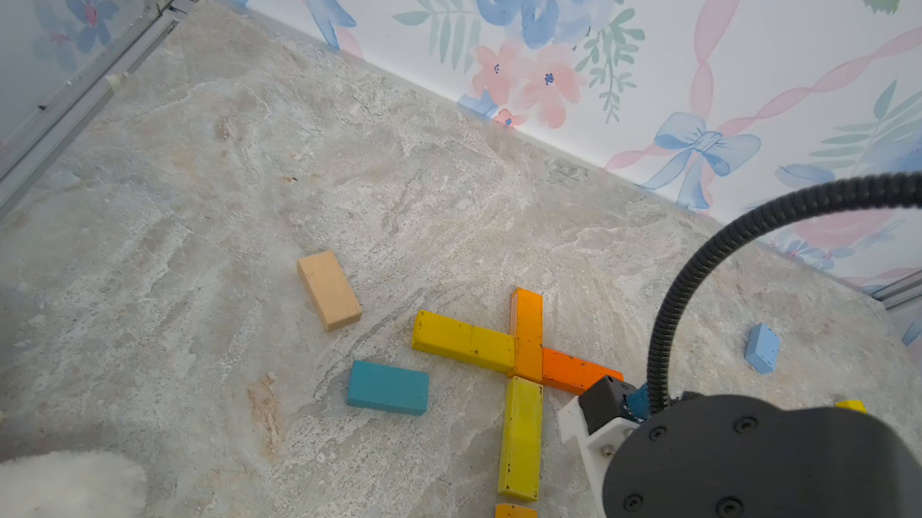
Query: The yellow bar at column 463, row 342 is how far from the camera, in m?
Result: About 0.333 meters from the camera.
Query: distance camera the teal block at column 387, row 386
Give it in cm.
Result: I'd say 29.3 centimeters.
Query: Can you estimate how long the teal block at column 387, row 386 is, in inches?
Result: Approximately 2.3 inches.
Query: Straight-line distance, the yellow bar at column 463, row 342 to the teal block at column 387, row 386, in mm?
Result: Best guess: 76 millimeters.
